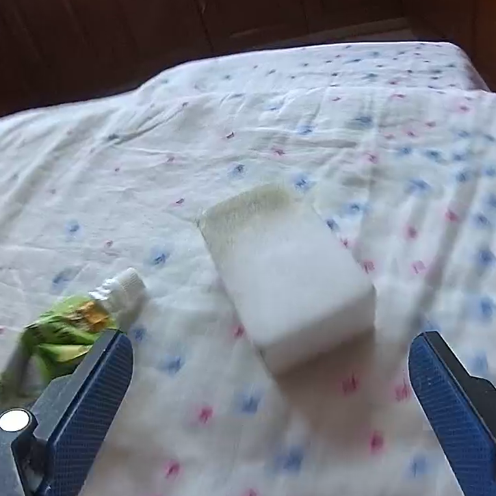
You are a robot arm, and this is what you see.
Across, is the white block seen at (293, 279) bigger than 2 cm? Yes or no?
Yes.
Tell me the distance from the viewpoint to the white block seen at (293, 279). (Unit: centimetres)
Somewhere near 15.6 cm.
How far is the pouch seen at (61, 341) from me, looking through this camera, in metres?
Depth: 0.170 m.
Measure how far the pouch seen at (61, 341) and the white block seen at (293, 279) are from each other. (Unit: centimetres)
It comes to 11.0 cm.
